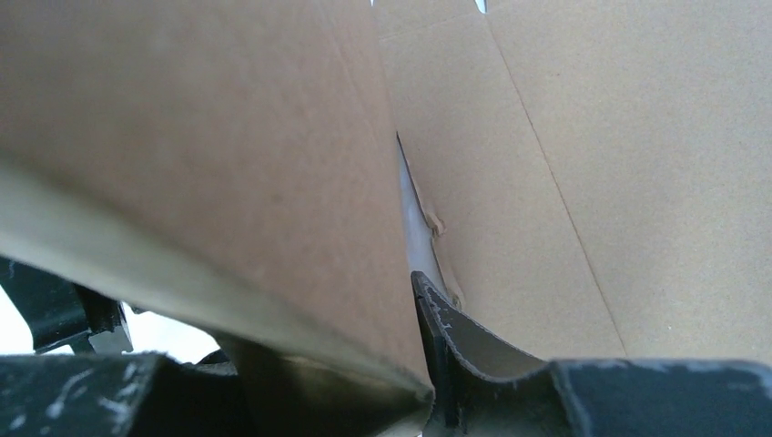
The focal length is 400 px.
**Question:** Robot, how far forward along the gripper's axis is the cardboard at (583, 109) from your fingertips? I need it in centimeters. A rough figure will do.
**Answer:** About 7 centimeters

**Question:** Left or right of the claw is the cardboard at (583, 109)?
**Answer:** Right

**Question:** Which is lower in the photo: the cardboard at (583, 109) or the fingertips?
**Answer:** The fingertips

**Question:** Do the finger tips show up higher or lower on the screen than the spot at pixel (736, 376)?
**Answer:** Higher

